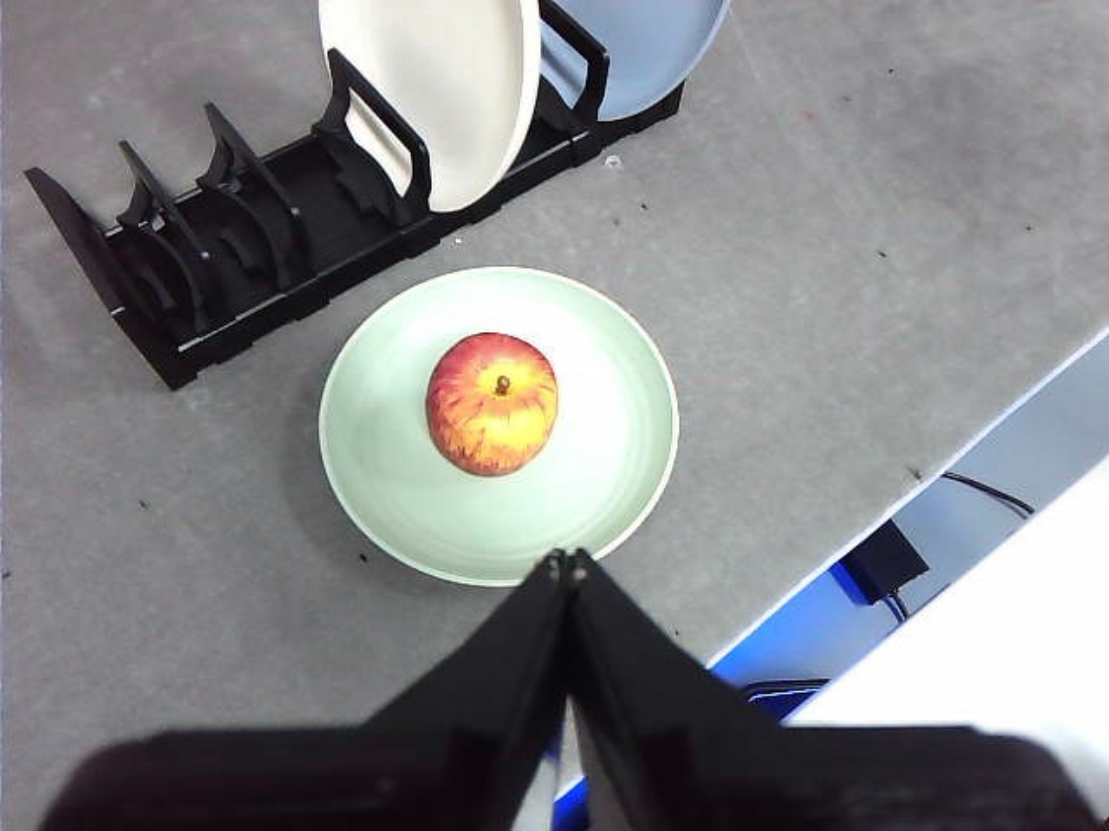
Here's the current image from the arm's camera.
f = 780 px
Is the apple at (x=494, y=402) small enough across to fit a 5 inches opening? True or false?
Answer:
true
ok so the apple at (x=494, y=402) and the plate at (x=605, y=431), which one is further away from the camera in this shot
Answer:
plate
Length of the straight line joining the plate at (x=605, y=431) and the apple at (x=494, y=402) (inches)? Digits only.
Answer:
3.5
